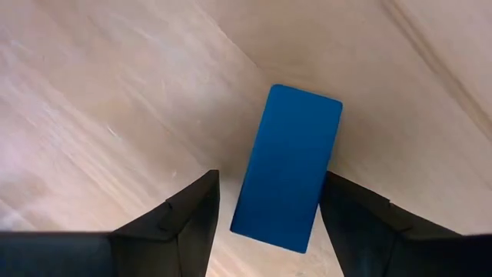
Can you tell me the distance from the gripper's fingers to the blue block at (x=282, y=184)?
Approx. 1.8 cm.
